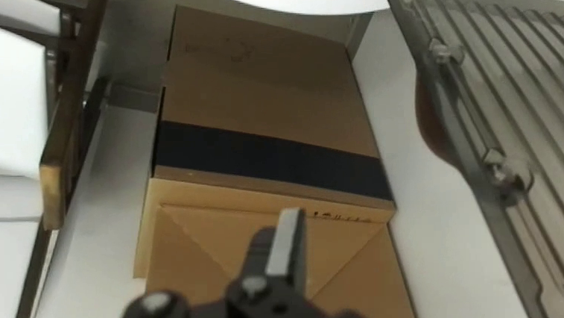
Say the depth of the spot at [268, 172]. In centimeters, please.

128.4

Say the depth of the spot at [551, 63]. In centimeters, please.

23.2

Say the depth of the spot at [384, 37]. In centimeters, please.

158.4

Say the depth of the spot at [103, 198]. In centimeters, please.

159.6

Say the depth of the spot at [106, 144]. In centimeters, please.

174.4

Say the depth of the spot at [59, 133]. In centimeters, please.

104.6

